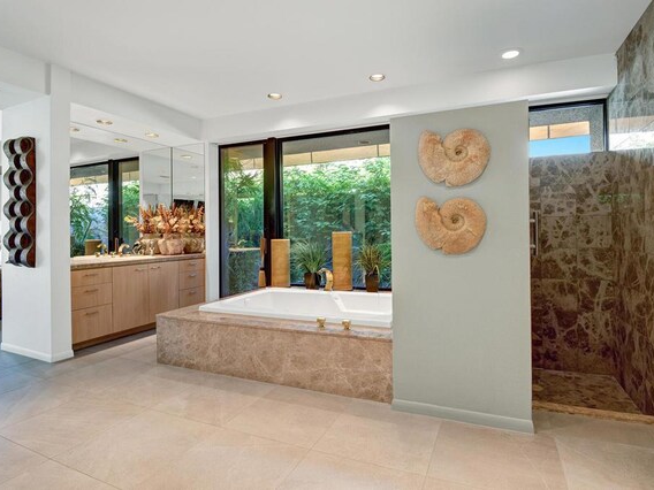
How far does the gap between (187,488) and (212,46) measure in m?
2.91

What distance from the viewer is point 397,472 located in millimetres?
1734

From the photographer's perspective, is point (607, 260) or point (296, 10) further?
point (607, 260)

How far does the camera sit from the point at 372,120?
13.4 ft

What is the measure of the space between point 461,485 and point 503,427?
1.99ft

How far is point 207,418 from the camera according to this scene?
2.29 m

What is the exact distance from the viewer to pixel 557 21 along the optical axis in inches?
104

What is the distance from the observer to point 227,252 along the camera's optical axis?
5217 mm

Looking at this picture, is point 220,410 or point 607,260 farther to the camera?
point 607,260

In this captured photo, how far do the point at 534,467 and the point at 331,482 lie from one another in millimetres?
929

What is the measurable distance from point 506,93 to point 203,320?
10.7 ft

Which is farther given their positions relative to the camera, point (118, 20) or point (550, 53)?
point (550, 53)

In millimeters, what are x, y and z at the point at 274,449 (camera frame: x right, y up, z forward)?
(-262, -1024, 1951)

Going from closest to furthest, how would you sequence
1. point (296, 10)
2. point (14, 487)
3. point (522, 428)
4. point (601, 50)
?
point (14, 487), point (522, 428), point (296, 10), point (601, 50)

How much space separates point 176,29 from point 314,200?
91.9 inches

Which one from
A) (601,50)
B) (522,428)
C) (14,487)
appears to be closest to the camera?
(14,487)

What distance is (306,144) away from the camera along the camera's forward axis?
15.5 feet

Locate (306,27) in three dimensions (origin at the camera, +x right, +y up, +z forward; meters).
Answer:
(-0.14, 1.54, 2.75)

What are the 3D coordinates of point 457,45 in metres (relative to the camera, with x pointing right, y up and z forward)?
(1.02, 1.56, 3.00)

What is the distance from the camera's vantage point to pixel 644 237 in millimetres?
2571

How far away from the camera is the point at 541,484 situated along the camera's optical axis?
63.9 inches

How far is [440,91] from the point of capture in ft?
12.2

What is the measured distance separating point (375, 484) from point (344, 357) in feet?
3.08
